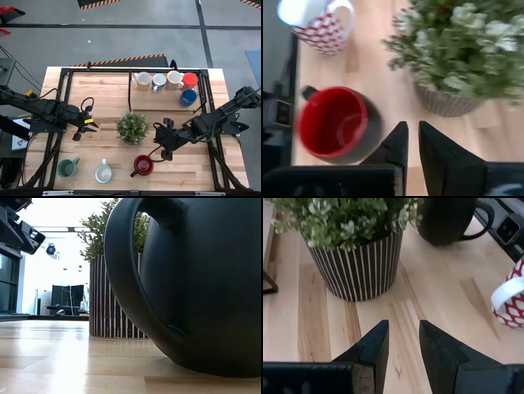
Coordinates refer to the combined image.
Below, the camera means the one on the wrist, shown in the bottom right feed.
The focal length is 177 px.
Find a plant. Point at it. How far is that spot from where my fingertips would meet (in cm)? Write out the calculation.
Where the fingertips would meet: at (406, 328), depth ≈ 11.0 cm
Plant: at (351, 230), depth ≈ 15.5 cm
Forward = object depth − fingertip depth = 15.5 − 11.0 = 4.5 cm
Right of the fingertips ≈ -4.5 cm
Down from the fingertips ≈ -7.8 cm
Straight-line distance = √(forward² + right² + down²) = √(4.5² + (-4.5)² + (-7.8)²) = 10.1 cm
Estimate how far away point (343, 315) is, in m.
0.269
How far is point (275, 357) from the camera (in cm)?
23.1
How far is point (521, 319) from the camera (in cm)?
23.2
